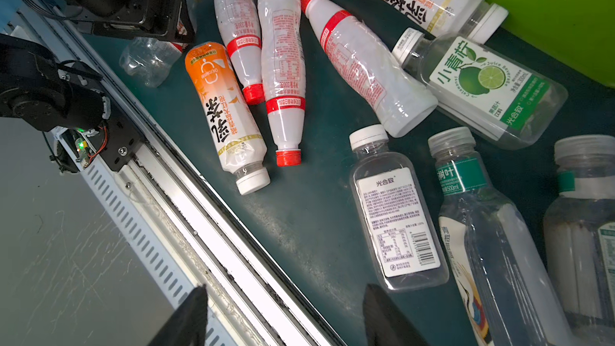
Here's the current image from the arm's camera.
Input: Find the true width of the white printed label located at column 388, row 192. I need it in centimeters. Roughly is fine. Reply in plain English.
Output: Around 6 cm across.
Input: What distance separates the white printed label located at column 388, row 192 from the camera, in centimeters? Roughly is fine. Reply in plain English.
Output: That's 27 cm.
